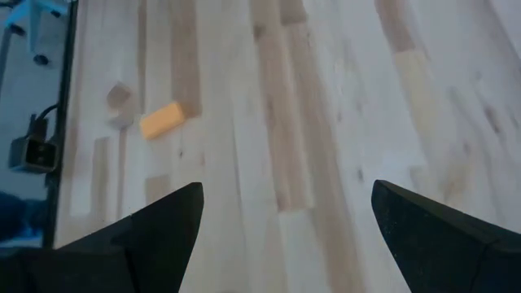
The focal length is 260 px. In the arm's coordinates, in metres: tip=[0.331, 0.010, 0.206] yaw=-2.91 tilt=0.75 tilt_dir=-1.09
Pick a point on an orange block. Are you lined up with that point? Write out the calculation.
Orange block: at (167, 118)
Spot straight below the gripper: (313, 228)
Offset right in the picture ≈ -0.190 m
Offset up in the picture ≈ 0.145 m
Picture right, in the arm's axes = (cos(yaw), sin(yaw)) = (cos(-2.91), sin(-2.91)) = (-0.973, -0.230)
Picture up, in the arm's axes = (-sin(yaw), cos(yaw)) = (0.230, -0.973)
Move = offset right × picture right + offset up × picture up = -0.190 × (-0.973, -0.230) + 0.145 × (0.230, -0.973) = (0.218, -0.097) m
Target = tip + move = (0.331, 0.010) + (0.218, -0.097) = (0.549, -0.087) m
Length of the move = √(0.218² + (-0.097)²) = 0.239 m
Lined up (within 0.02 m)? 0.239 ≥ 0.02, so no
